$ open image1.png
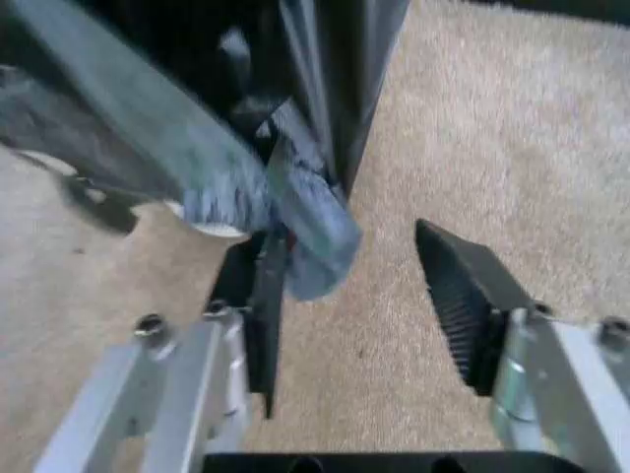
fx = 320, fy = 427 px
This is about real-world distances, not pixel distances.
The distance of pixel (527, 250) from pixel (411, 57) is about 25.1 centimetres.
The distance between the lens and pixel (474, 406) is 33.4 centimetres.
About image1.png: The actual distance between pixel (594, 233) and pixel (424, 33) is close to 30.4 centimetres.
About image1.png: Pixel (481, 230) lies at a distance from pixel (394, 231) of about 11.1 centimetres.
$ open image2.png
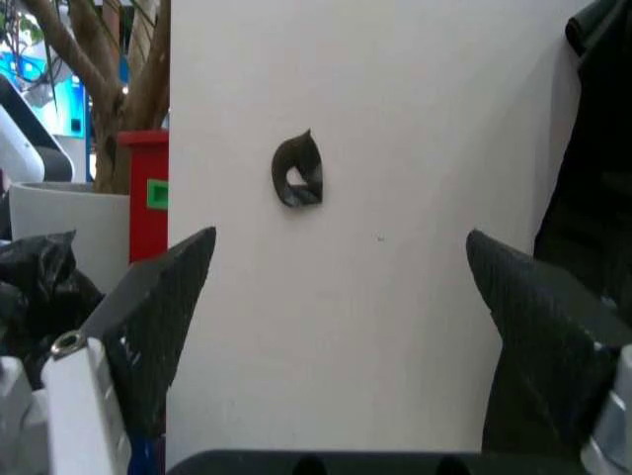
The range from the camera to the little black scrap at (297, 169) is 38.9 centimetres.
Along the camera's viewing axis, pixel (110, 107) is 75.0 centimetres out.
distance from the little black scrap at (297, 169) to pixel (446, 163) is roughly 17.2 centimetres
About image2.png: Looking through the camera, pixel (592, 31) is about 31.3 centimetres away.
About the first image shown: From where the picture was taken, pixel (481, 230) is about 39.5 centimetres away.
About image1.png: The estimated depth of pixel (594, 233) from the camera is 40.2 centimetres.
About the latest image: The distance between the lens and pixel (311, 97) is 37.9 centimetres.
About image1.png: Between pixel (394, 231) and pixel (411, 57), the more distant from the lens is pixel (411, 57).
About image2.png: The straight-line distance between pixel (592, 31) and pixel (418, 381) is 32.3 centimetres.
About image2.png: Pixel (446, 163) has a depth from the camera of 36.2 centimetres.
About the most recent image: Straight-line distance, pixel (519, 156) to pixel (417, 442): 27.6 centimetres.
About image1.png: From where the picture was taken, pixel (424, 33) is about 47.9 centimetres away.
